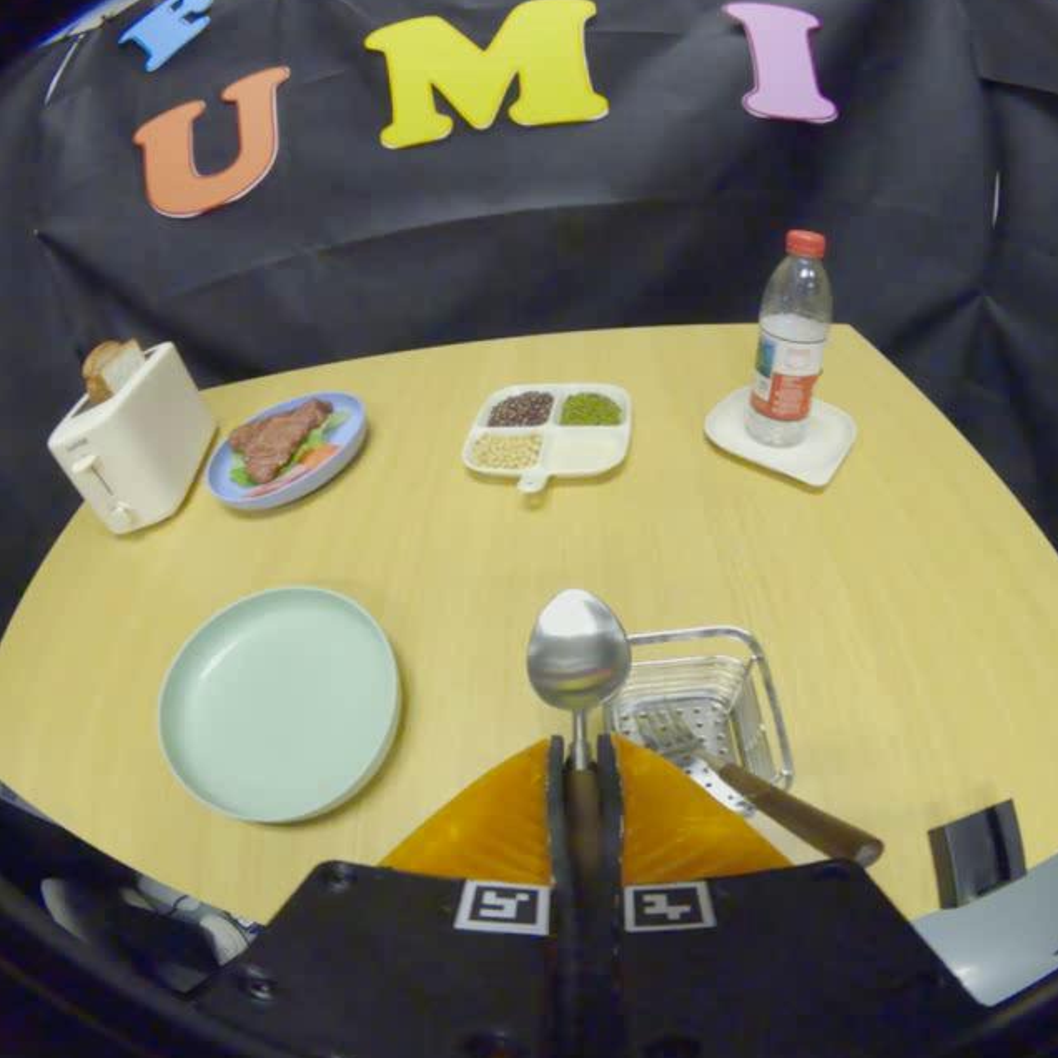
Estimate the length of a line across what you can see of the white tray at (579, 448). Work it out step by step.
Actual span ≈ 16.6 cm
Edge pixels: (464, 438), (629, 438)
Span in the image = 629 − 464 = 165 px
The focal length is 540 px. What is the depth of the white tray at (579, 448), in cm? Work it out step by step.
Distance from the camera = focal length × actual span ÷ span in the image = 540 × 16.6 ÷ 165 = 54.3 cm
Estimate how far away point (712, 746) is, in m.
0.269
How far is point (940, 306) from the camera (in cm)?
75.9
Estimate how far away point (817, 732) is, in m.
0.272
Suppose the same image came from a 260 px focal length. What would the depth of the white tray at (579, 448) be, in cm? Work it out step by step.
Distance from the camera = focal length × actual span ÷ span in the image = 260 × 16.6 ÷ 165 = 26.2 cm
